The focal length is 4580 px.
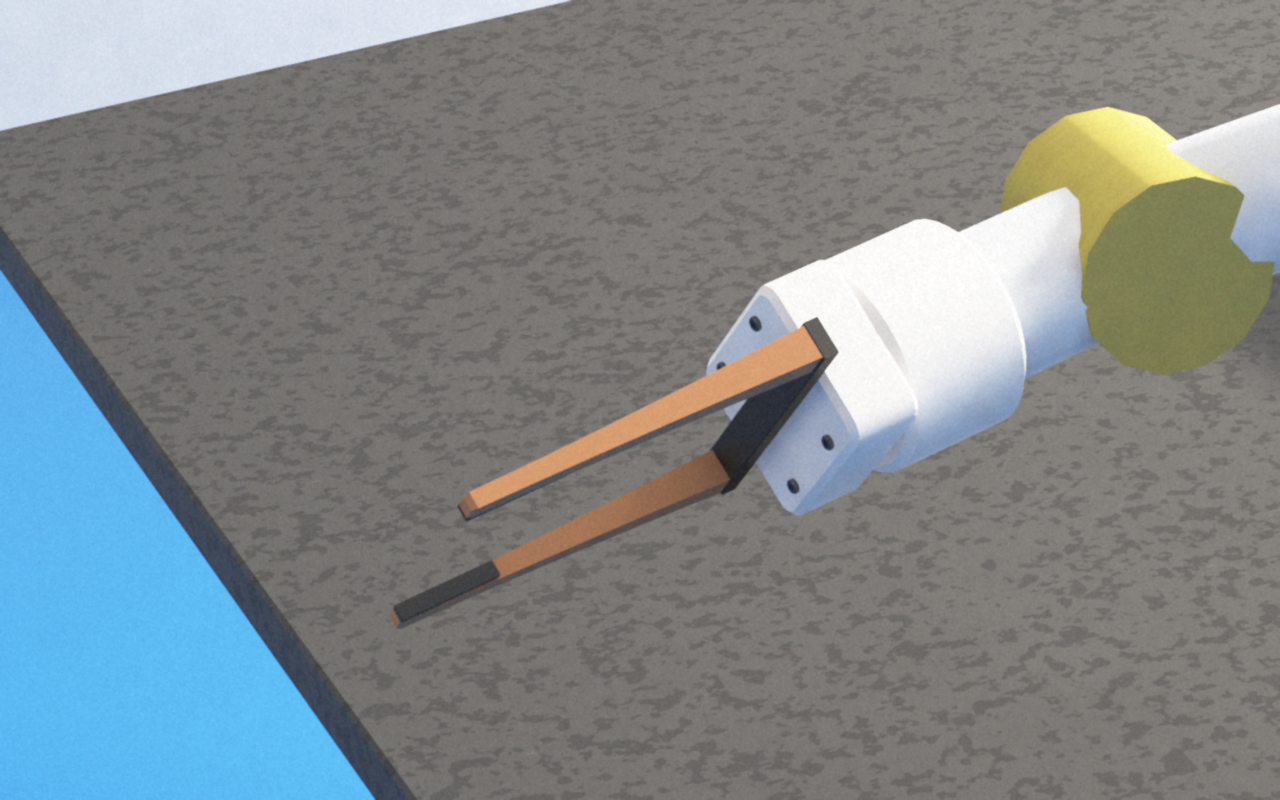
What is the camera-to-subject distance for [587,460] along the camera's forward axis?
1.330m

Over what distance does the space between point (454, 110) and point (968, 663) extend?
676 millimetres

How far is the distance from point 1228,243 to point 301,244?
0.754 m

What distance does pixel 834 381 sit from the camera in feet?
4.530

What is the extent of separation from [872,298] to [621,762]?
28.5cm

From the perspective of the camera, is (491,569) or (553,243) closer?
(491,569)

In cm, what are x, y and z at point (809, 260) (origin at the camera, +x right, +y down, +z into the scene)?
(7.5, -6.2, 202.7)

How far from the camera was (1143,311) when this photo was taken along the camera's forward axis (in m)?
1.442

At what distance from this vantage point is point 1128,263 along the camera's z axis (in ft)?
4.705

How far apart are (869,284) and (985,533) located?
371 millimetres

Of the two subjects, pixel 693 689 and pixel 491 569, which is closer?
pixel 491 569

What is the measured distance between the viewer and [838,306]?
1392mm

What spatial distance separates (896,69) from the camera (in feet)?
7.343

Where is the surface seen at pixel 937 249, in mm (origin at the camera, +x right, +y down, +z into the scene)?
(92, -46, 1414)

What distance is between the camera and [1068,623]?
168.0 cm

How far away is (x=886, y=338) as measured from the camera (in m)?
1.393

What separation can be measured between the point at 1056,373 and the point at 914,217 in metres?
0.194

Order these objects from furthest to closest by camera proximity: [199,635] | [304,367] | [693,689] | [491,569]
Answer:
[199,635] → [304,367] → [693,689] → [491,569]

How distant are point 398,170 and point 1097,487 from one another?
0.521 m

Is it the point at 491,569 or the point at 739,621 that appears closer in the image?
the point at 491,569

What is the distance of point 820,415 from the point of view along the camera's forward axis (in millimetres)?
1389

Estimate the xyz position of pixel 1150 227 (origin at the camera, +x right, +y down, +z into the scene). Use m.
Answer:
(0.160, -0.054, 1.432)

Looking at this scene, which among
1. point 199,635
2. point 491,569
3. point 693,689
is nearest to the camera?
point 491,569
